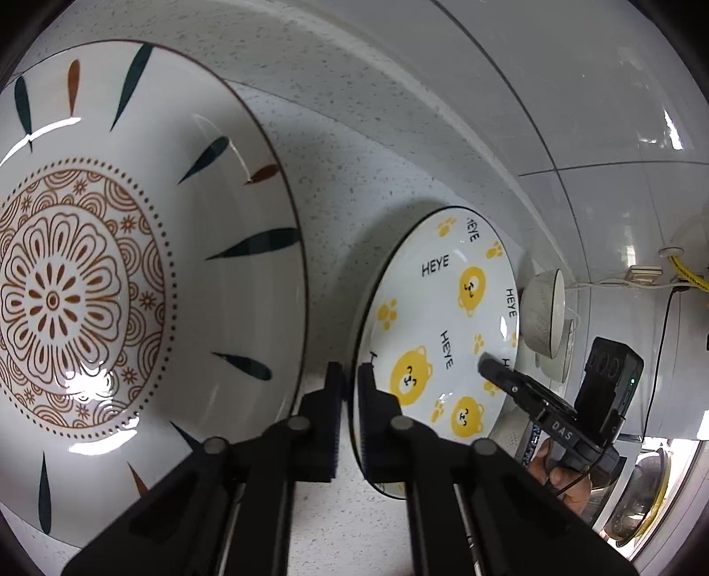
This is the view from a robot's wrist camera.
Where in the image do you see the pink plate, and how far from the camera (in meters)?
No pink plate in this image
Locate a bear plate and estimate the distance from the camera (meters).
(448, 310), 0.196 meters
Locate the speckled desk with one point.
(346, 213)
